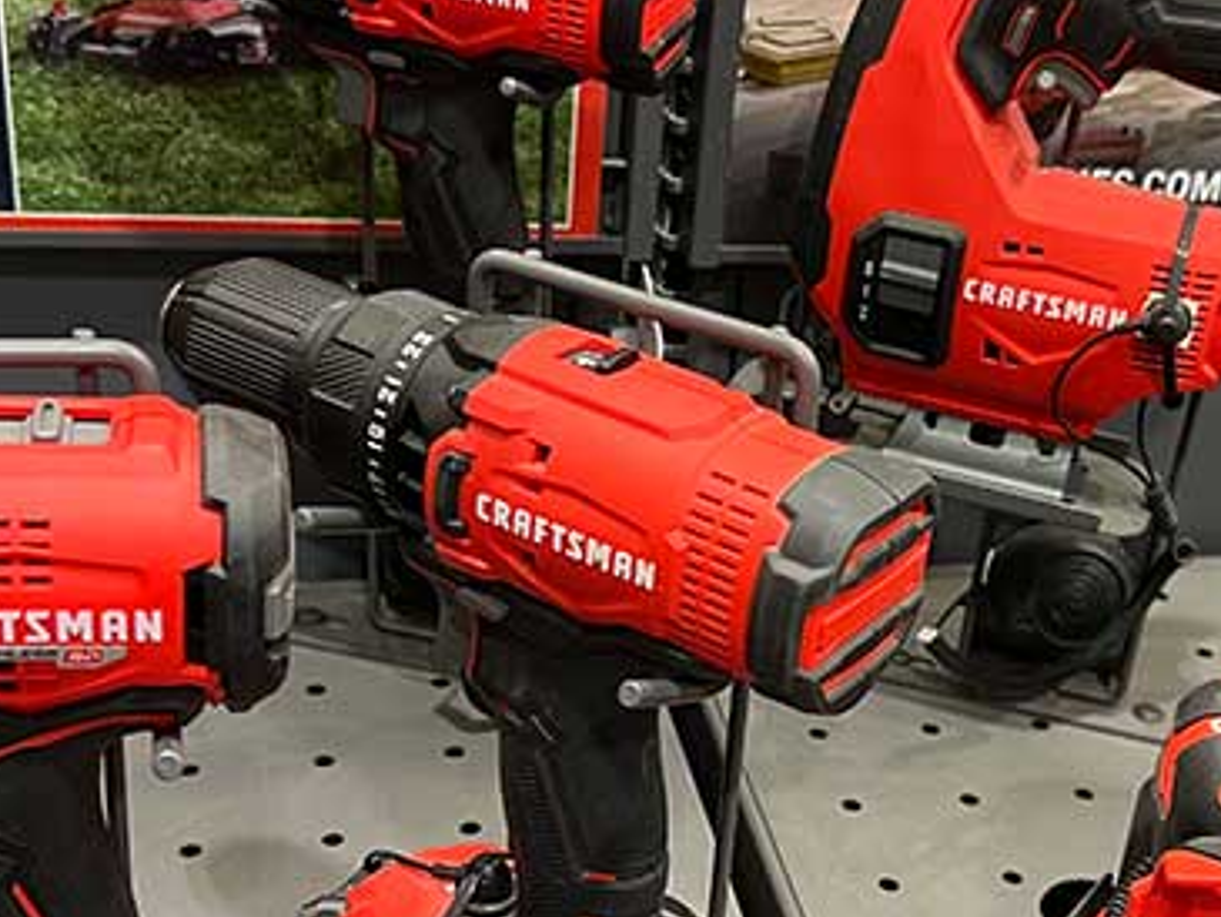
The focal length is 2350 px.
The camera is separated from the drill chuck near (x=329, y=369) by 50 cm.
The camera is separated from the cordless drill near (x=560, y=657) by 49 cm.
